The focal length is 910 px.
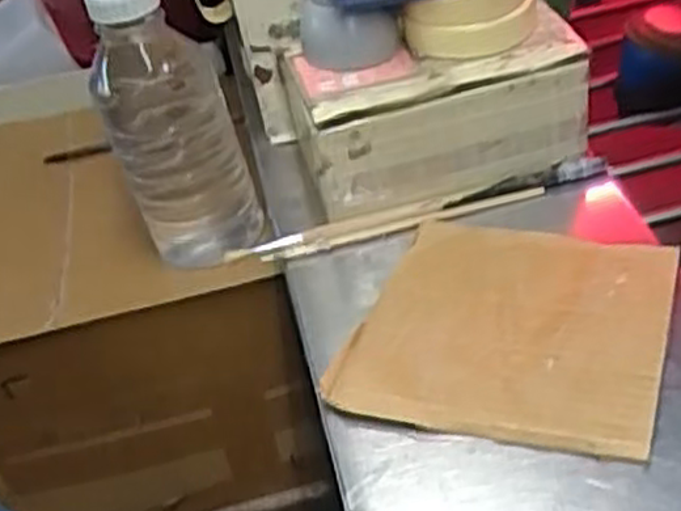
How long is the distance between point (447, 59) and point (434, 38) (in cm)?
1.7

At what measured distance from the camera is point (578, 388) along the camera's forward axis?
1.599 feet

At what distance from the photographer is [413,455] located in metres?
0.480

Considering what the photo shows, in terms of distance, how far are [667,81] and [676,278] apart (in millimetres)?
299

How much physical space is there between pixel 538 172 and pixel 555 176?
1.3 centimetres

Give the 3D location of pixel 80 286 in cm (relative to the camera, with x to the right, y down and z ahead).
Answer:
(-21.0, 2.7, 76.9)

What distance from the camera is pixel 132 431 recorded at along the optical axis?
0.834 m

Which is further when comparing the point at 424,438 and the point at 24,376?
the point at 24,376

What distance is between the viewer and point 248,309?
75.4 centimetres

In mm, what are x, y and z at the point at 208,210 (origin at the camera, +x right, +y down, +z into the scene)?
(-102, -34, 741)

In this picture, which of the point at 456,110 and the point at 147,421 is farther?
the point at 147,421

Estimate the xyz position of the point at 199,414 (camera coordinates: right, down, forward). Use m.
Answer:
(-0.125, 0.144, 0.830)

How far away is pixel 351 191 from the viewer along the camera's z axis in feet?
2.044

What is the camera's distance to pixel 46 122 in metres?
0.975

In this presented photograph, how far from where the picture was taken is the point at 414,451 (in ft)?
1.581

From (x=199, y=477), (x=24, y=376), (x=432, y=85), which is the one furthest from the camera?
(x=199, y=477)

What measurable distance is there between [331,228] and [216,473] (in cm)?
36.5

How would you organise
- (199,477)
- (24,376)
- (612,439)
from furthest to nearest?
(199,477) > (24,376) > (612,439)

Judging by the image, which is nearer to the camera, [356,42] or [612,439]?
[612,439]

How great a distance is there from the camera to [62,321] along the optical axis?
28.95 inches

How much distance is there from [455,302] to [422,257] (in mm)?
51

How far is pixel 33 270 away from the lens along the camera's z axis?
823mm

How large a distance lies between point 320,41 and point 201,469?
434 mm
